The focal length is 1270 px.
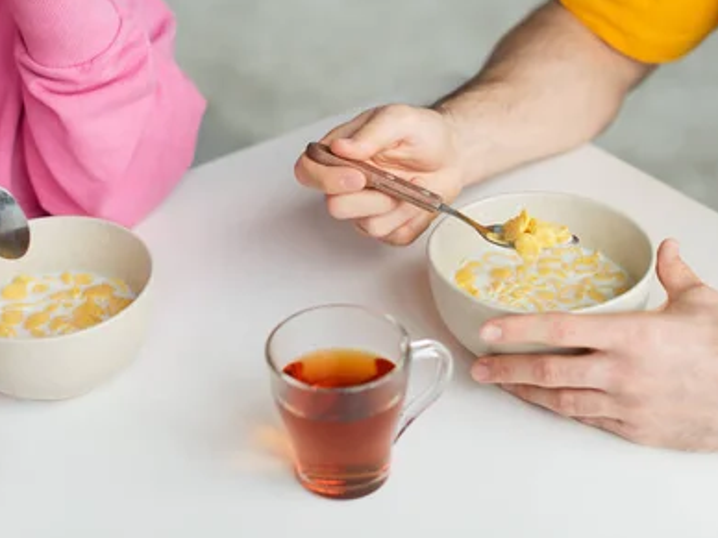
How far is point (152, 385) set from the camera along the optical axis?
1000mm

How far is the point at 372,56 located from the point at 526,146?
191 cm

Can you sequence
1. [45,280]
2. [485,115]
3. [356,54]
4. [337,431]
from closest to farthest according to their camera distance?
[337,431]
[45,280]
[485,115]
[356,54]

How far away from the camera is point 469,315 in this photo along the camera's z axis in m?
0.97

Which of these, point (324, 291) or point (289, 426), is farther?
point (324, 291)

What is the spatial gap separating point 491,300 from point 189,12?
2533 mm

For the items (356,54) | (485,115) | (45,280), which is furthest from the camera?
(356,54)

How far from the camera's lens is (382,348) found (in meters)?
0.92

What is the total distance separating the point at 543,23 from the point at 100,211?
0.54 metres

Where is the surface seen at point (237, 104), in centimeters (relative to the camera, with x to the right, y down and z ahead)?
(-29, -39, 299)

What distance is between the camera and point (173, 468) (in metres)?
0.92

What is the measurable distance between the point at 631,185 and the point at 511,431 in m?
0.38

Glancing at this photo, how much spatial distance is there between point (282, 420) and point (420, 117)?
14.5 inches

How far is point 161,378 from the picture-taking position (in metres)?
1.01

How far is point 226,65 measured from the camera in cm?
314

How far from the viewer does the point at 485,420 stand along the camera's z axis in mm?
956

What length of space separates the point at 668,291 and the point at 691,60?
2194 millimetres

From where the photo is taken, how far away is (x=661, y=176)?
267cm

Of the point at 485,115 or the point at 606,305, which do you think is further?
the point at 485,115

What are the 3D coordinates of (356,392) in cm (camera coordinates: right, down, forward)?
(0, 8, 84)

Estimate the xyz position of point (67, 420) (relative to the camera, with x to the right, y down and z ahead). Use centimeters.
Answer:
(-22, 12, 97)

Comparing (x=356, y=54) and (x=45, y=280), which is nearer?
(x=45, y=280)

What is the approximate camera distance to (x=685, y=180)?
2.67 m
